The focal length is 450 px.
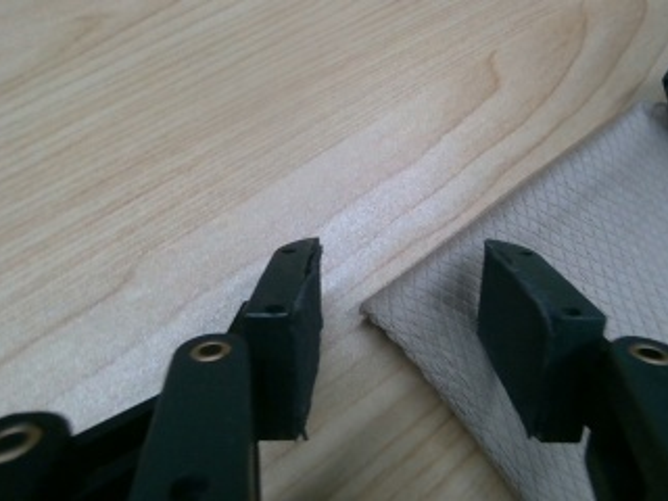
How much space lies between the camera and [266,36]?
0.516 ft

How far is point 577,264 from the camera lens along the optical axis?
0.328ft

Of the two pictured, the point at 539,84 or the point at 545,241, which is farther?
the point at 539,84

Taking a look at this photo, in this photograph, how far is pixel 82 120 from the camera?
0.14 meters

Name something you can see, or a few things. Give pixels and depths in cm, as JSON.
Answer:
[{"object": "cloth", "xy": [648, 239], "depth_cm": 10.5}]

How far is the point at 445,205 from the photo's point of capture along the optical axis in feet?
0.42

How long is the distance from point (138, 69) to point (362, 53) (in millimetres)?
73

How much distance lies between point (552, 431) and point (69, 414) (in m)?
0.10

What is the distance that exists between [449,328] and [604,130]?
0.282 feet

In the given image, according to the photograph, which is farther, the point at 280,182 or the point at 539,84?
the point at 539,84

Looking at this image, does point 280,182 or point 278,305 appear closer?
point 278,305

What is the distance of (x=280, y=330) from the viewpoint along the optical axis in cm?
7.1

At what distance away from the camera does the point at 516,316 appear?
7.6 centimetres

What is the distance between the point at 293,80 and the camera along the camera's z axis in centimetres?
14.8

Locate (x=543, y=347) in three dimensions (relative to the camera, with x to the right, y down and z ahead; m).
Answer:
(0.032, 0.015, 0.068)

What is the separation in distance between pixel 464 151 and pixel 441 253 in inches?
1.80

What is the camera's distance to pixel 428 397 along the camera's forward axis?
0.10 metres

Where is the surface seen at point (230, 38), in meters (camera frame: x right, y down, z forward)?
(-0.035, -0.072, 0.156)
